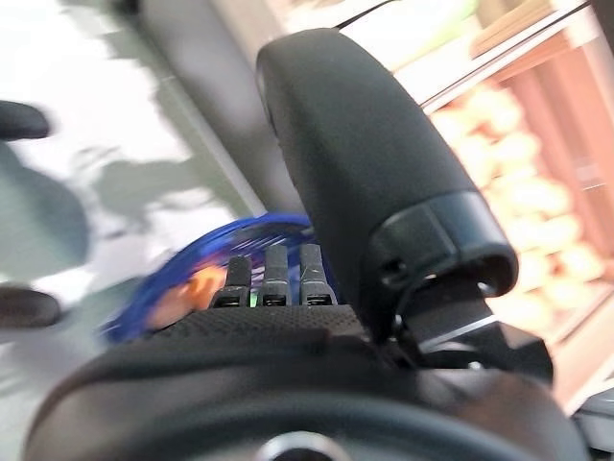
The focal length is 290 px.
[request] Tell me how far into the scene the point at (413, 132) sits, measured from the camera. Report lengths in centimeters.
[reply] 6 centimeters
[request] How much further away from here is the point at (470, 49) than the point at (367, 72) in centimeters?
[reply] 39 centimeters
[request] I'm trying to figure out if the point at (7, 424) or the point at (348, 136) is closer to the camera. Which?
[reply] the point at (348, 136)
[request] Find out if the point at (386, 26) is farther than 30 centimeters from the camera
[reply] yes
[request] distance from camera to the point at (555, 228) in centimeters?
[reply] 44 centimeters
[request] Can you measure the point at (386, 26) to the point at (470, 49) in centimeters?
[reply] 15 centimeters
